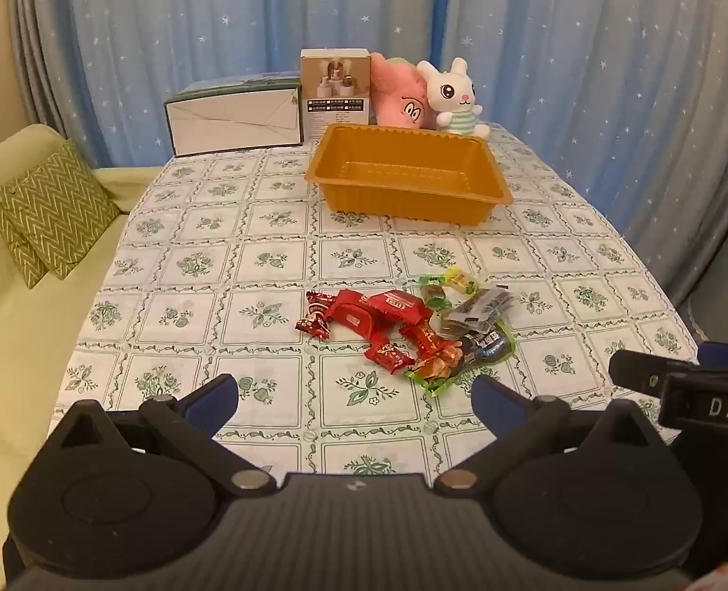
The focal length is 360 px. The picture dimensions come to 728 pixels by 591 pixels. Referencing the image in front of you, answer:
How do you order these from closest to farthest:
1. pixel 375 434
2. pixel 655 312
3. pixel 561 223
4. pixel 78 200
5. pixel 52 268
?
pixel 375 434 → pixel 655 312 → pixel 561 223 → pixel 52 268 → pixel 78 200

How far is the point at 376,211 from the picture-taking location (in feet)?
1.547

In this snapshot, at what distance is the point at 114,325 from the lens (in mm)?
330

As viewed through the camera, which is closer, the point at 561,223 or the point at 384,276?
the point at 384,276

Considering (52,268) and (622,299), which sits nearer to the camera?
(622,299)

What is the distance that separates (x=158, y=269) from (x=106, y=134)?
107.8cm

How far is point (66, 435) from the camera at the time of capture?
0.062 meters

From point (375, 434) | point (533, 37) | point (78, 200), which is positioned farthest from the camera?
point (78, 200)

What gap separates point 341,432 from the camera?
0.276 metres

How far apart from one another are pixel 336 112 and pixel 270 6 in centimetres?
48.0

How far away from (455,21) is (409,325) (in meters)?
0.756

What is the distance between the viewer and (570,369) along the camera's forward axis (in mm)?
318

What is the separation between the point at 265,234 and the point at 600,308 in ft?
1.460

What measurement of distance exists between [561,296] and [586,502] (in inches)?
15.77

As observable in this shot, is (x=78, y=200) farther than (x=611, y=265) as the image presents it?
Yes

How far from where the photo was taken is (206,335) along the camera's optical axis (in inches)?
13.16

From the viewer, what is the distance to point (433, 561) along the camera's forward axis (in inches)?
1.61

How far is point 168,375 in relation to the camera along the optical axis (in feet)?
0.977

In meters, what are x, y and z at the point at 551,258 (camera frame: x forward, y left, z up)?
(0.440, -0.258, 0.050)

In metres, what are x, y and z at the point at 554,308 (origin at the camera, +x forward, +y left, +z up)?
(0.376, -0.223, -0.016)

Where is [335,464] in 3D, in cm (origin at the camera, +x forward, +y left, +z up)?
(25.6, 2.2, -13.3)

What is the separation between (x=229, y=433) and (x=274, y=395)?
0.174ft

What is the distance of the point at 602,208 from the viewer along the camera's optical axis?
39.12 inches
